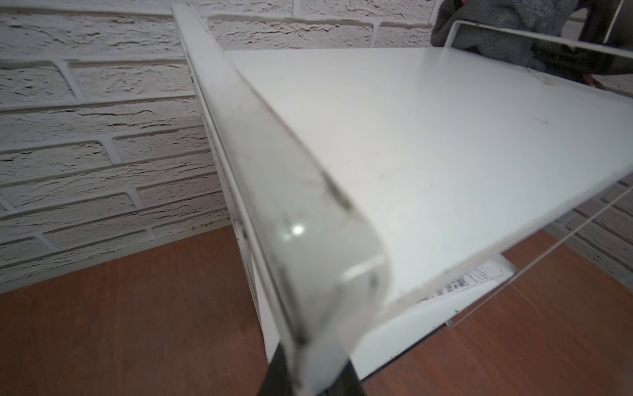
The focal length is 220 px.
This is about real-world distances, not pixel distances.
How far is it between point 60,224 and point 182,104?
0.283 meters

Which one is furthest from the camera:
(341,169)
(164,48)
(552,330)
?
(552,330)

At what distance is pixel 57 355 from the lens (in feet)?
1.027

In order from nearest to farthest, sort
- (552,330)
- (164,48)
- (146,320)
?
1. (164,48)
2. (146,320)
3. (552,330)

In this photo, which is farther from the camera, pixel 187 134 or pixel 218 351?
pixel 187 134

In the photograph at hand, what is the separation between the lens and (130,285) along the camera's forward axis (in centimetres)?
38.9

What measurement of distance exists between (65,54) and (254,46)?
0.232 m

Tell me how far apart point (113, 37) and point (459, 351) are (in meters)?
0.648

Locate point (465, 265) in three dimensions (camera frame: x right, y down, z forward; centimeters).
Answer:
(3.9, 1.5, 5.6)

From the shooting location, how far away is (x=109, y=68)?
0.288m

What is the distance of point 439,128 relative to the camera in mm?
98

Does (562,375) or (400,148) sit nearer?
(400,148)

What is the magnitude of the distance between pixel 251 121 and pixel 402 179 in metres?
0.051

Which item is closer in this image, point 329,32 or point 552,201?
point 552,201

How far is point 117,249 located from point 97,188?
13.8cm

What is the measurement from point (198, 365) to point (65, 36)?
423 mm

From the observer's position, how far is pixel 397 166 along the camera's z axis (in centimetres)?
7.6

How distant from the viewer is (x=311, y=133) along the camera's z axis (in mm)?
83

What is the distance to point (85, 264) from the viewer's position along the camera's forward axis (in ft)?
1.354

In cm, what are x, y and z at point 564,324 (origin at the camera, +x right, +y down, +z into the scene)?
(47.4, 21.2, 41.3)

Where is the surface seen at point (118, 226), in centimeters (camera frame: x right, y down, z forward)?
(-36.5, 4.1, 41.9)

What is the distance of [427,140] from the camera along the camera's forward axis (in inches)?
3.52

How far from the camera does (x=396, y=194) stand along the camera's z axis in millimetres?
67
